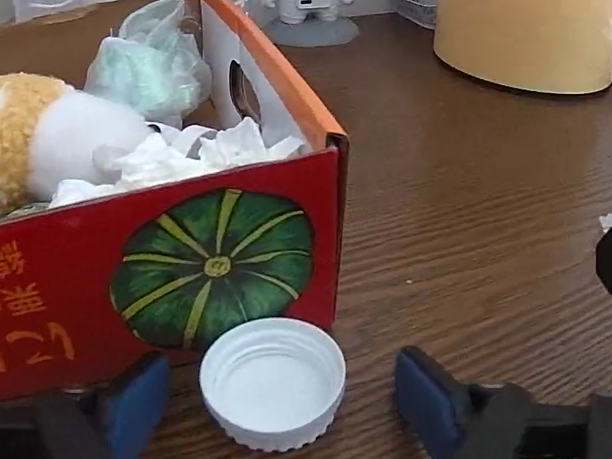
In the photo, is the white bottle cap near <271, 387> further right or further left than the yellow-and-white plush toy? Right.
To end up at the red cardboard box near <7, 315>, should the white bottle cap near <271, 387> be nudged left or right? Left.
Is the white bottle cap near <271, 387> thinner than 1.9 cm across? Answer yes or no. No.
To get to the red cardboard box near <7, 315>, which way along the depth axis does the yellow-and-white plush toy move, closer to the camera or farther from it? Closer.
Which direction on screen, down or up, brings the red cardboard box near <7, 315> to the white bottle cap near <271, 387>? Down.
